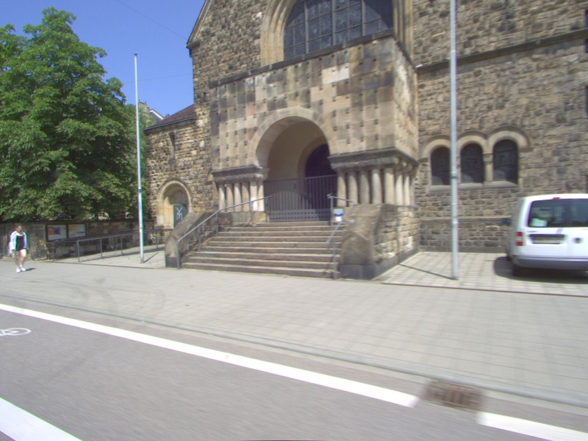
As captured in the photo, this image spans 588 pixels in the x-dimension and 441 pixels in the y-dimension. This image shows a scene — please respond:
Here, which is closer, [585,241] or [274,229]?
[585,241]

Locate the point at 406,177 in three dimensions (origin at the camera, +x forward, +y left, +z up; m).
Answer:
(13.09, -4.00, 1.48)

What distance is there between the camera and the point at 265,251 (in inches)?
451

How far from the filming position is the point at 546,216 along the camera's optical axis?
9221 mm

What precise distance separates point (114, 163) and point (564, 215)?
1902 cm

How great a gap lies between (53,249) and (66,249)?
0.61 m

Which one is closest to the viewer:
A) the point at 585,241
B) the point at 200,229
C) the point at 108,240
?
the point at 585,241

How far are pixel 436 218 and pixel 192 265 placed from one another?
29.8 feet

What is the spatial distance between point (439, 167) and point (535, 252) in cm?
674

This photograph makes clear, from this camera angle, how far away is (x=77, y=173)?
56.0 feet

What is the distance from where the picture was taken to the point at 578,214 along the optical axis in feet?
29.3

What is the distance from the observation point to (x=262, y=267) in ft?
34.6

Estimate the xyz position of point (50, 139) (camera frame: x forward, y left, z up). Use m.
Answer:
(16.02, 11.06, 3.56)

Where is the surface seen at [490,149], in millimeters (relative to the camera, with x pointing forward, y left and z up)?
(13013, -6879, 2416)

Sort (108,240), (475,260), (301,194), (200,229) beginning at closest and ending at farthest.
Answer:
(475,260) < (200,229) < (301,194) < (108,240)

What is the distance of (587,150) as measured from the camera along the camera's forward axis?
11695 millimetres

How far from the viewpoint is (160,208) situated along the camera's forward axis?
845 inches

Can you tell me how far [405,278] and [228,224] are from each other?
7.49 metres

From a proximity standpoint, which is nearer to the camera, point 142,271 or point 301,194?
point 142,271

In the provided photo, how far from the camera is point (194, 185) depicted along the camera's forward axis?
65.7 feet

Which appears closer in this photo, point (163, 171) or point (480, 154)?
point (480, 154)

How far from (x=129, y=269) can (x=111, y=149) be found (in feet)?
42.3

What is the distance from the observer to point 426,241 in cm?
1395
